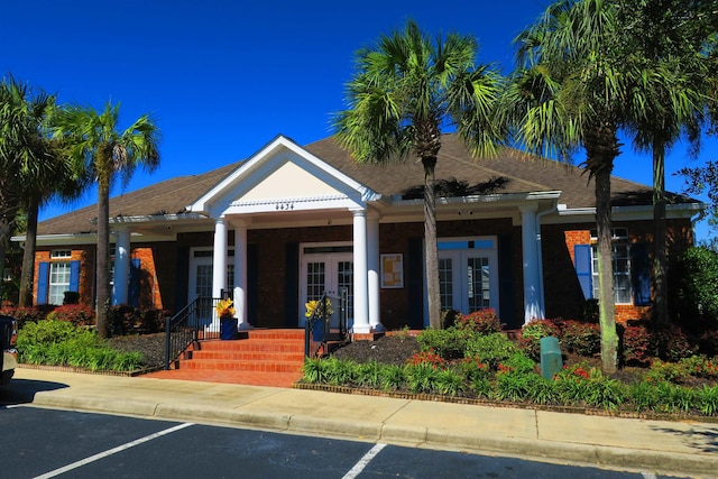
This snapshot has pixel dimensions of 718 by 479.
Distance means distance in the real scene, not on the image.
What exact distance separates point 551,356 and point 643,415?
1.76 m

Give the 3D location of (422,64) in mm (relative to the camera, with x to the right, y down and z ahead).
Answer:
(1297, -3582, 10984)

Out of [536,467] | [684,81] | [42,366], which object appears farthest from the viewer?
[42,366]

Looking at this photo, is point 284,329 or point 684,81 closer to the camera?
point 684,81

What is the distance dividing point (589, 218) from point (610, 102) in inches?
255

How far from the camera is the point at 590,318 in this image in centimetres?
1275

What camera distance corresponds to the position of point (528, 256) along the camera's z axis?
40.8 ft

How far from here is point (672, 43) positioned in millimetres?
6121

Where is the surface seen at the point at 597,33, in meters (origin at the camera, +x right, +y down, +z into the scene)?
(2.99, -2.59, 6.73)

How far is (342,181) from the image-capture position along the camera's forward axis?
1253cm

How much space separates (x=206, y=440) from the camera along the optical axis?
249 inches

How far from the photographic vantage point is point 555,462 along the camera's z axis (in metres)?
5.71

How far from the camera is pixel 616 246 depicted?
46.4 feet

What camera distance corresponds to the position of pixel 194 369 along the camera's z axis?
11.2 metres

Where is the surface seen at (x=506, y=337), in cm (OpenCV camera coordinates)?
(306, 202, 1113)

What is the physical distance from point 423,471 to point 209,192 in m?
9.78

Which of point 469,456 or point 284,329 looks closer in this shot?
point 469,456

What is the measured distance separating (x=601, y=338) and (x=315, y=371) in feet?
16.4

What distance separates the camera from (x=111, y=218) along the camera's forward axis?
15.5 m

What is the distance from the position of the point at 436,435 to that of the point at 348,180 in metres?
7.18

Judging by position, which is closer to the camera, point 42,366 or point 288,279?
point 42,366

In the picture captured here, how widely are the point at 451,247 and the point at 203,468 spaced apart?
10623 mm

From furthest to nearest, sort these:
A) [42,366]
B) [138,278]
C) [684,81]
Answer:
[138,278] > [42,366] > [684,81]
